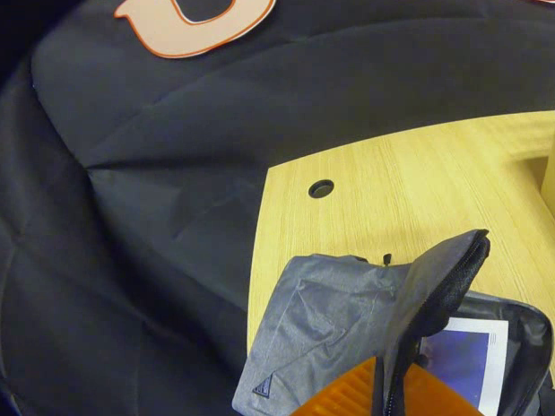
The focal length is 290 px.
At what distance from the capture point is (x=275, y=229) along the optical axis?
0.60 metres

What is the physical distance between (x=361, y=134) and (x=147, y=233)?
660mm

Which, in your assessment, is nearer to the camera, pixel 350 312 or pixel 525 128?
pixel 350 312

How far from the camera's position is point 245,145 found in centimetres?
69.3

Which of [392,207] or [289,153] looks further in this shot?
[289,153]

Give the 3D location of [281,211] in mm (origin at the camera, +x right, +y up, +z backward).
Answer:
(10, -8, -629)

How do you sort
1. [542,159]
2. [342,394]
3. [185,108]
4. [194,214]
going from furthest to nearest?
[194,214] > [185,108] > [542,159] > [342,394]

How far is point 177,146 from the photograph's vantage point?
691 mm

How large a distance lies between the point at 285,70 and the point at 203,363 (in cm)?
83.0

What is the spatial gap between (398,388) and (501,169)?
552mm

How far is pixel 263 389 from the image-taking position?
0.32 m

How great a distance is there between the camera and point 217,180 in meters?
0.78

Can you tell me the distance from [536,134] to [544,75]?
18.5 centimetres

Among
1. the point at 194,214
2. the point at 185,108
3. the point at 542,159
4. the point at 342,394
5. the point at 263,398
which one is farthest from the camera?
the point at 194,214

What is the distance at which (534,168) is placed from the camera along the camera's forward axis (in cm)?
39.7

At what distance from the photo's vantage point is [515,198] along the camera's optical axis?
0.38 meters

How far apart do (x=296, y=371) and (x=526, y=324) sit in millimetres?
308

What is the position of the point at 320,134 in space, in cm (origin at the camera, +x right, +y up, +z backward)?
(9.1, 19.7, -66.0)

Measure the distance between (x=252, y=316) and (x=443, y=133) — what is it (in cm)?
61.4

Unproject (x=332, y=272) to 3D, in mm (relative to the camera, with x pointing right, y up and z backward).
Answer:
(79, -107, -407)

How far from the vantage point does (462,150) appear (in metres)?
0.52

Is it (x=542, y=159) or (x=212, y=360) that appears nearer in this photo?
(x=542, y=159)

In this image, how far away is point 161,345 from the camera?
630mm
